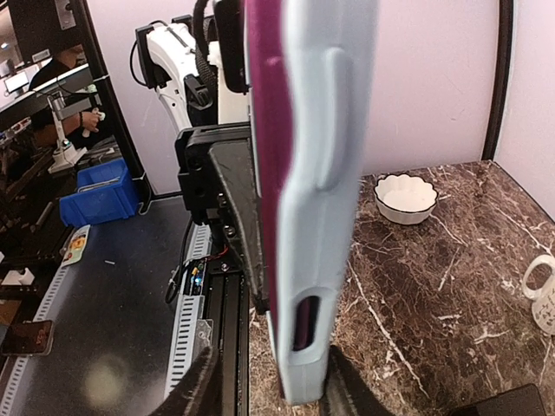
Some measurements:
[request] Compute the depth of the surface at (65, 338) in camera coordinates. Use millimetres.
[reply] 448
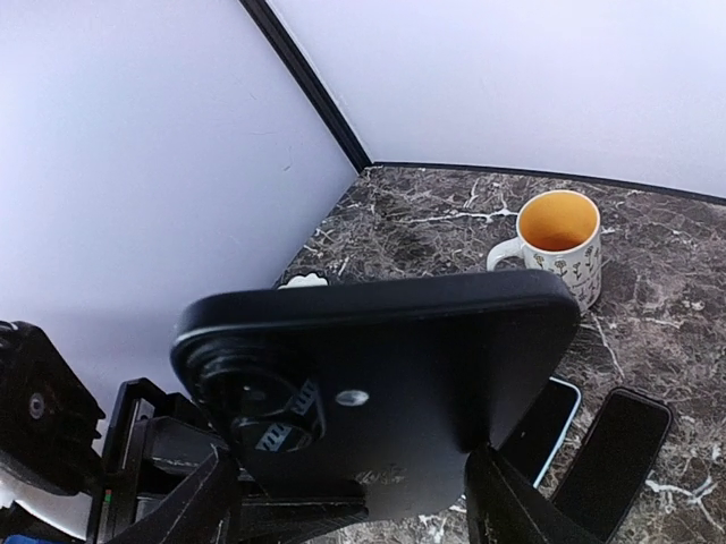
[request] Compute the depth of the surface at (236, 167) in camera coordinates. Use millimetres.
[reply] 675
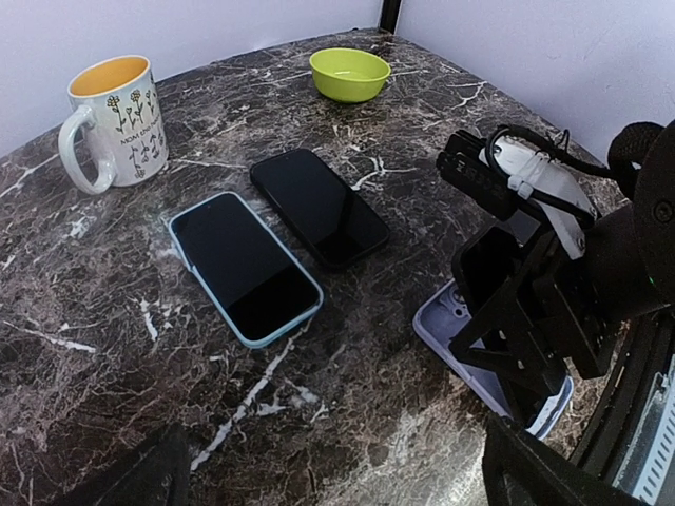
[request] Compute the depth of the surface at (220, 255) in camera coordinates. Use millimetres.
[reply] 295
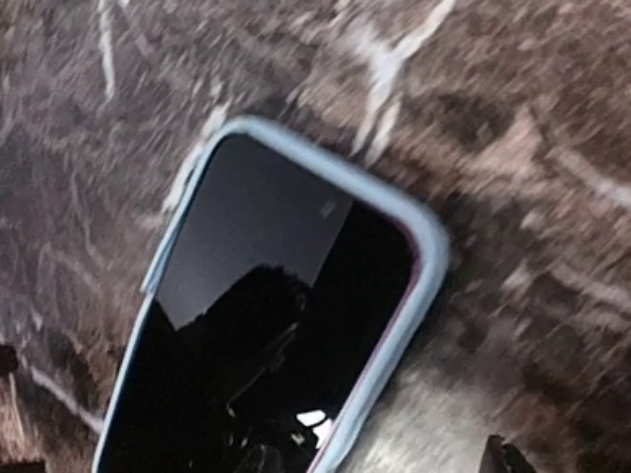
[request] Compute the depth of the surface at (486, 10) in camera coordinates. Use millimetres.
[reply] 124
